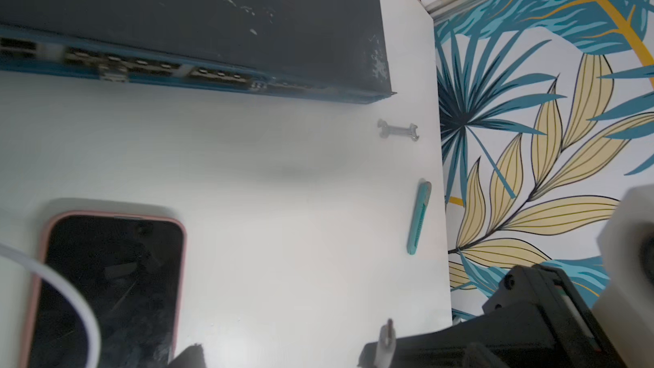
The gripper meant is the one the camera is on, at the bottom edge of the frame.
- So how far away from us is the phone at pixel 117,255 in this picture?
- Maybe 16.9 cm.
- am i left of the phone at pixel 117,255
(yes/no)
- no
